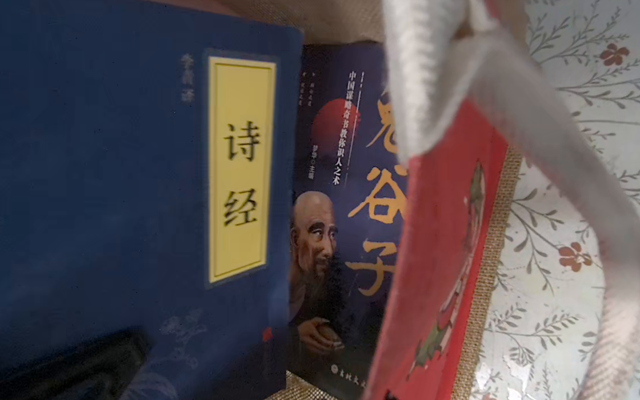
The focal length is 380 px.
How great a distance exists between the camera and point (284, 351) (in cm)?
21.0

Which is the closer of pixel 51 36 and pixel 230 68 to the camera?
pixel 51 36

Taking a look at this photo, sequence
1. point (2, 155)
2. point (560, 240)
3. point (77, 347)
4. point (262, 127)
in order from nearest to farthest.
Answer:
point (2, 155)
point (77, 347)
point (262, 127)
point (560, 240)

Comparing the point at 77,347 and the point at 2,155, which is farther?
the point at 77,347

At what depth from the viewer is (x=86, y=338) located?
0.473ft

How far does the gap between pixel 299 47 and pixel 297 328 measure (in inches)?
6.78

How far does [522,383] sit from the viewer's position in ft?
0.848

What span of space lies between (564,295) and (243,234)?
21.9 centimetres

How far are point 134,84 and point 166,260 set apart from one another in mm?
61

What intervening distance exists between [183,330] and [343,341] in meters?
0.109

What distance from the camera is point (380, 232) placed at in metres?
0.228

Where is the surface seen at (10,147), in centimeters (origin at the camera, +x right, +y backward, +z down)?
(-8.5, -11.7, -1.3)

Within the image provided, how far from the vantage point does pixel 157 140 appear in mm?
143

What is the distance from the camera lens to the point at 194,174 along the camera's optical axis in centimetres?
15.5

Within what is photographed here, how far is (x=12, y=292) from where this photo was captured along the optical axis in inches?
4.99

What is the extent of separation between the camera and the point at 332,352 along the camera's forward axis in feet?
0.809

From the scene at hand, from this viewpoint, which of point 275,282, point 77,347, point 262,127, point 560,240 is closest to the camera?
point 77,347

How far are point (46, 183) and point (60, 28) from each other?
0.139ft

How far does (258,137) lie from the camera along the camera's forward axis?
6.66 inches

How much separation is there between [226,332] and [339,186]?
0.352 ft

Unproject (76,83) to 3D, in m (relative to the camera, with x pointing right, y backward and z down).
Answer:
(-0.072, -0.124, -0.032)

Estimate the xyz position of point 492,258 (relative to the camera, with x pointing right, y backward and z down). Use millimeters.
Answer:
(122, -258, 38)

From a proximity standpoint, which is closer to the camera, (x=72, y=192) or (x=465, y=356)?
(x=72, y=192)
